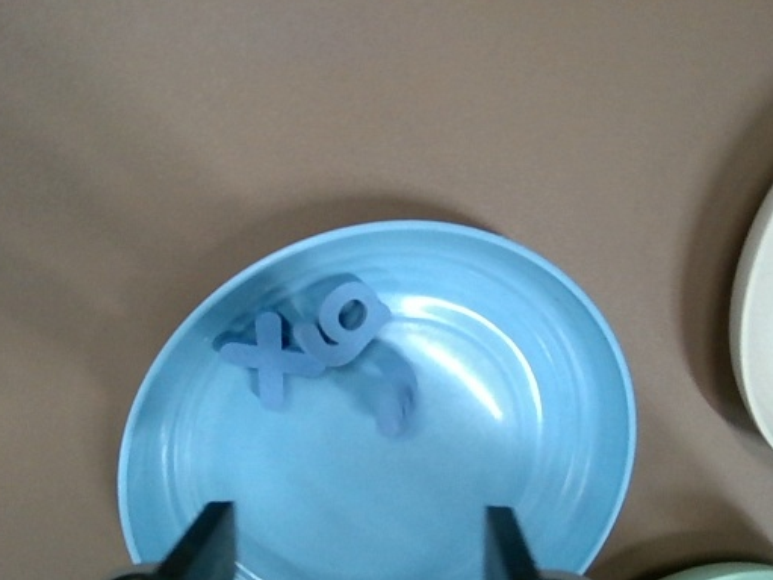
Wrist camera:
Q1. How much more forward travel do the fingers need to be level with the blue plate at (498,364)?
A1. 3.0 in in the pointing direction.

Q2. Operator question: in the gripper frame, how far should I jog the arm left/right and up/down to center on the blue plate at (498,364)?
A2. It's 2.0 in right and 1.6 in up.

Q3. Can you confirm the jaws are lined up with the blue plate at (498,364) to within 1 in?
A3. no

